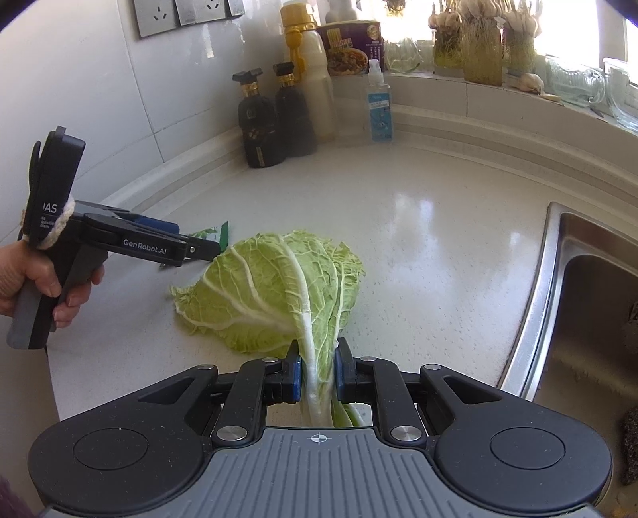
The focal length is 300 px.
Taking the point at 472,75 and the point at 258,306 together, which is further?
the point at 472,75

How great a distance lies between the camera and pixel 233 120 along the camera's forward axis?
0.40 meters

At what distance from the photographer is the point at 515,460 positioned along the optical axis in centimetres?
4.2

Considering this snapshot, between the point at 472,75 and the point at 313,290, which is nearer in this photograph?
the point at 313,290

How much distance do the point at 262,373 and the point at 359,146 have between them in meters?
0.42

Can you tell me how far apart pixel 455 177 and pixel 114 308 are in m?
0.40

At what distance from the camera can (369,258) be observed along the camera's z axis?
9.26 inches

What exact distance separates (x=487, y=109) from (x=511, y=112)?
0.112 feet

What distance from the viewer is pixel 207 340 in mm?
195

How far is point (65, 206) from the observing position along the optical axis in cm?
13.8

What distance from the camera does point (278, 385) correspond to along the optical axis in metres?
0.09

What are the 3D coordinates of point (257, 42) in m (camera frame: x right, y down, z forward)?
(-0.098, -0.368, 0.357)

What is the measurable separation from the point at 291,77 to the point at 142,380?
40.5 centimetres

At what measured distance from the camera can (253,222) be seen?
30.0 cm

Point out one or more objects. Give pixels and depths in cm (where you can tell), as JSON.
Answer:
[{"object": "steel sink", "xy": [590, 303]}, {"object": "cabbage leaf", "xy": [279, 291], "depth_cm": 13.8}, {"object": "window ledge", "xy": [432, 87]}, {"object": "sachet", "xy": [215, 235]}]

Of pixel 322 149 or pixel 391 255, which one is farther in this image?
pixel 322 149

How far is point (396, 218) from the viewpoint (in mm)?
272

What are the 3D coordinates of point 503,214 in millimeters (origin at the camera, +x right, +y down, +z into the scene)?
(183, -63, 258)
